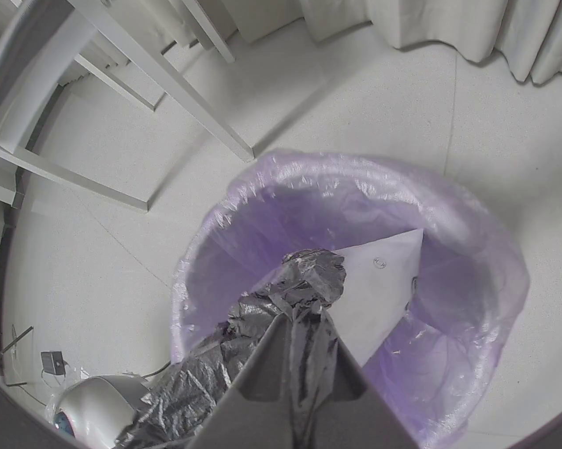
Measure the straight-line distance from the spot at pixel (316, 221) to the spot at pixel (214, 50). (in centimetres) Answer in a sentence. Between the spot at pixel (316, 221) and the spot at pixel (214, 50), the distance is 77.6 cm.
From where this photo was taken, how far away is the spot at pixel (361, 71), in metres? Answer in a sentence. In this image, the depth of the spot at pixel (361, 71) is roughly 0.415 m.
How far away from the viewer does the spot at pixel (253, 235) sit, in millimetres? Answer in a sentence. The distance between the lens and the spot at pixel (253, 235) is 192 mm.
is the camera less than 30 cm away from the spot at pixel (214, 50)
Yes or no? No.
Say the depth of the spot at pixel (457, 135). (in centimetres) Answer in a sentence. Relative to the camera, the spot at pixel (457, 135) sits at a depth of 32.1 cm.
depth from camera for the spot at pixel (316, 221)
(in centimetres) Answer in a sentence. The z-distance from the camera to the spot at pixel (316, 221) is 18.5 cm.
